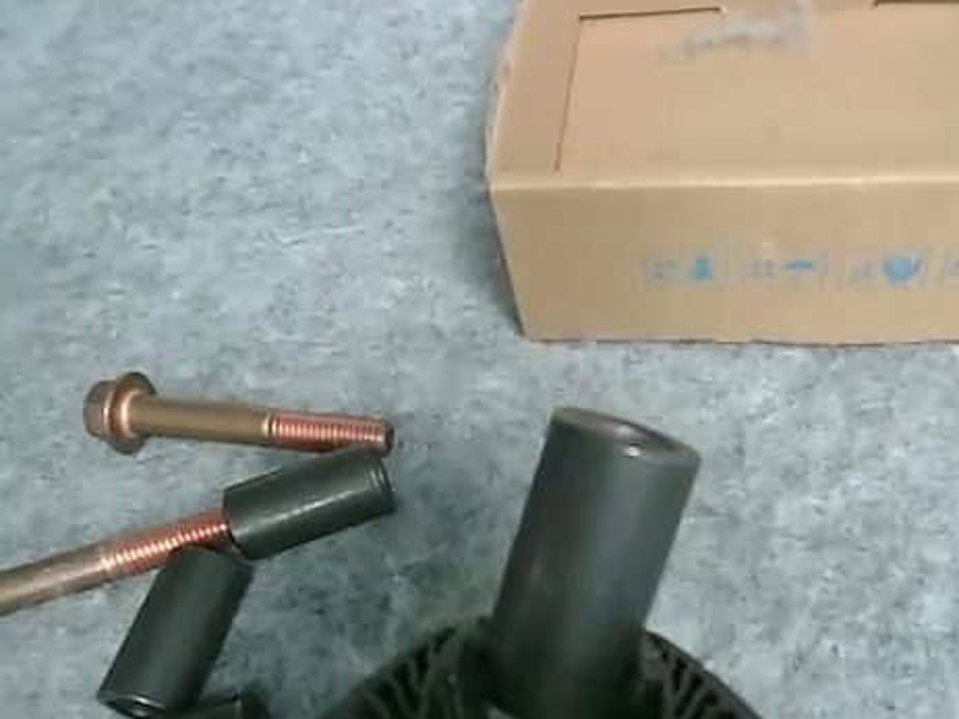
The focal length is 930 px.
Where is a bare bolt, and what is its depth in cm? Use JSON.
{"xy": [230, 421], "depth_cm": 22.6}
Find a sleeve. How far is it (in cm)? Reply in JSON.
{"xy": [585, 566], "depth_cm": 11.0}
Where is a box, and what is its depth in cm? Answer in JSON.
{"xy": [850, 260], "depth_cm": 21.1}
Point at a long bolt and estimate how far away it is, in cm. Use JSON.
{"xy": [44, 579], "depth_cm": 20.8}
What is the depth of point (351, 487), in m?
0.21
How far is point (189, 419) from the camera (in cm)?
22.7
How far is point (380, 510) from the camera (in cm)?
21.2
